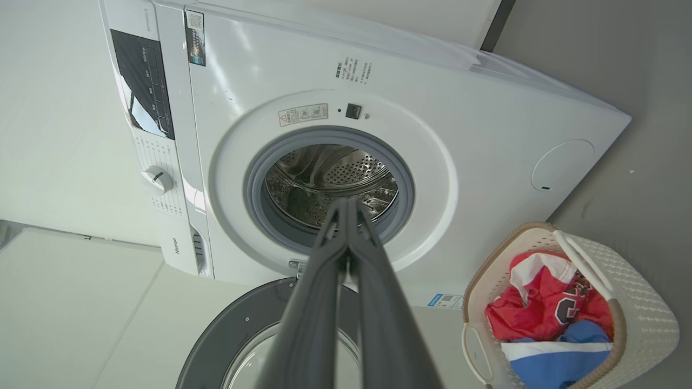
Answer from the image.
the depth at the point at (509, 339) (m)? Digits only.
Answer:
0.490
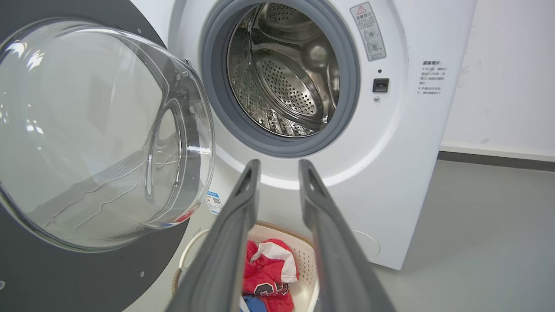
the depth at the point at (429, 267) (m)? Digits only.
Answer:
0.552
